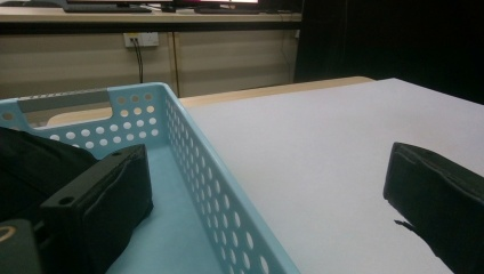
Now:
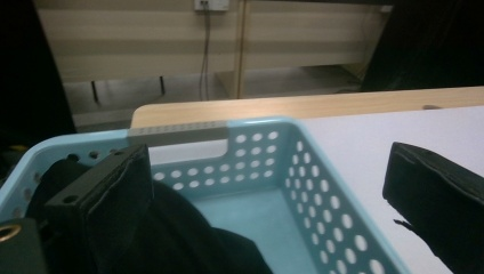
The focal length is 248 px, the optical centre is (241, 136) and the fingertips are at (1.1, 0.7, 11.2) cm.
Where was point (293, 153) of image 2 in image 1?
[166, 109]
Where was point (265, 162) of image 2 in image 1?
[149, 121]
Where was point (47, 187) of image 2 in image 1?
out of view
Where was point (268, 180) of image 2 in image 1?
[157, 139]
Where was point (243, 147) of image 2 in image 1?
[125, 108]
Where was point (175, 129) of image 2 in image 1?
[62, 94]
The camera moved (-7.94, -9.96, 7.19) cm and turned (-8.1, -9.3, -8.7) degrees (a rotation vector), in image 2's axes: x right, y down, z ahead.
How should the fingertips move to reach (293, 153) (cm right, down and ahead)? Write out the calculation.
Match in image 1: (166, 109)
Lens distortion: small
Without the rotation = (166, 109) rotated by (8.1, 9.3, 8.7) degrees = (214, 66)
Disparity in y = 66 - 153 = -87 px
Pixels from centre = 66 - 136 = -70 px
Depth = (focal length * move down - pixels from centre * move ahead) / disparity = (248 * (-9.96) - (-70) * 7.19) / (-87) = (-2470.08 - (-503.3)) / (-87) = -1966.78 / (-87) = 22.6 cm
Right of the camera = (x - centre x) * depth / focal length = (293 - 241) * 22.6 / 248 = 4.7 cm
Down from the camera = (y - centre y) * depth / focal length = (153 - 136) * 22.6 / 248 = 1.5 cm
From the fingertips = (right, down, depth) - fingertips = (4.7, 1.5, 22.6) - (1.1, 0.7, 11.2) = (3.6, 0.8, 11.4) cm
Would the fingertips close on that exact spot? no
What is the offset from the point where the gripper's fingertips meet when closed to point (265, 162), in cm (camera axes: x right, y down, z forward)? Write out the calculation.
Match in image 1: (149, 121)
Lens distortion: small
Without the rotation = (149, 121) rotated by (8.1, 9.3, 8.7) degrees = (197, 76)
Disparity in y = 76 - 162 = -86 px
Pixels from centre = 76 - 136 = -60 px
Depth = (focal length * move down - pixels from centre * move ahead) / disparity = (248 * (-9.96) - (-60) * 7.19) / (-86) = (-2470.08 - (-431.4)) / (-86) = -2038.68 / (-86) = 23.7 cm
Right of the camera = (x - centre x) * depth / focal length = (265 - 241) * 23.7 / 248 = 2.3 cm
Down from the camera = (y - centre y) * depth / focal length = (162 - 136) * 23.7 / 248 = 2.5 cm
From the fingertips = (right, down, depth) - fingertips = (2.3, 2.5, 23.7) - (1.1, 0.7, 11.2) = (1.2, 1.8, 12.5) cm
Would the fingertips close on that exact spot? no
